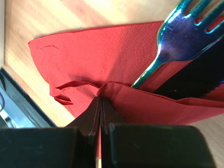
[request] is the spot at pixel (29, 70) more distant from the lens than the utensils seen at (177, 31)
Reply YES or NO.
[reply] YES
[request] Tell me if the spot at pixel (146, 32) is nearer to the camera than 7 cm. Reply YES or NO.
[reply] NO
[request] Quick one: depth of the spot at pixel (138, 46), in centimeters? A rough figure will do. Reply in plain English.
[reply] The estimated depth of the spot at pixel (138, 46) from the camera is 10 cm.
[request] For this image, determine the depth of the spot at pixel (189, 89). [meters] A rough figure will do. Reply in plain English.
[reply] From the lens, the spot at pixel (189, 89) is about 0.09 m away.
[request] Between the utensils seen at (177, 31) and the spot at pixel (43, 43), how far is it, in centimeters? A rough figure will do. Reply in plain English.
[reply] The spot at pixel (43, 43) and the utensils seen at (177, 31) sit about 14 cm from each other.
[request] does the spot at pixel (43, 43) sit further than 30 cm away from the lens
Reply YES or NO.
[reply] NO
